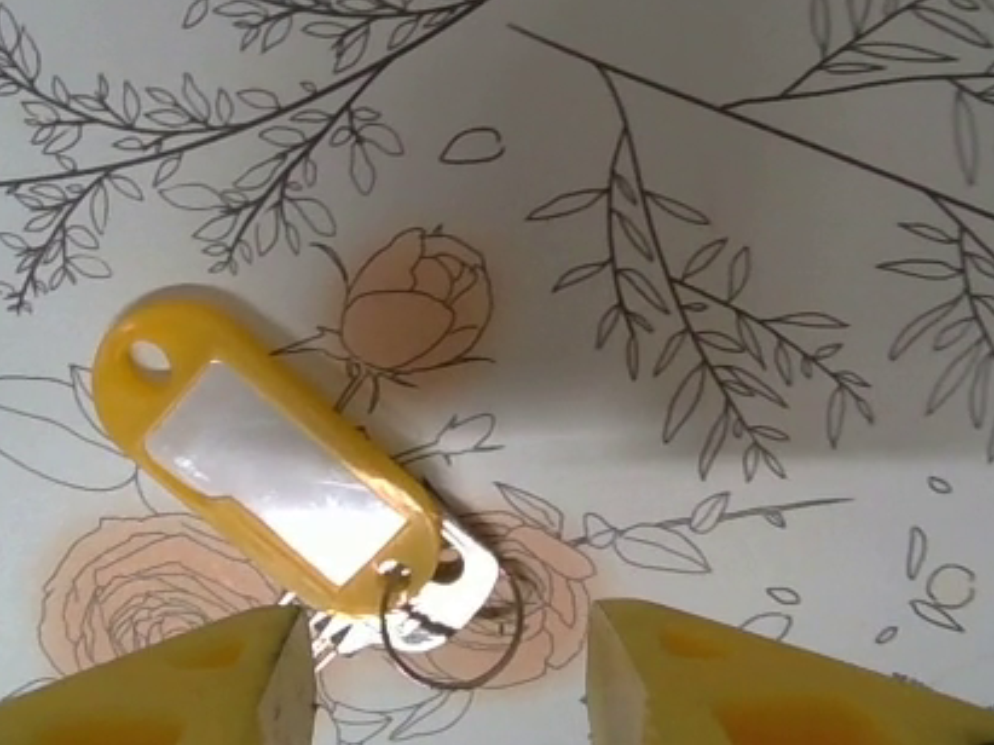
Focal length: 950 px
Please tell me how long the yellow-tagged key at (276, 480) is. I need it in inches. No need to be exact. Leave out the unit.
2

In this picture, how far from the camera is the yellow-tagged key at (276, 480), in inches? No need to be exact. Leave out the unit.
4

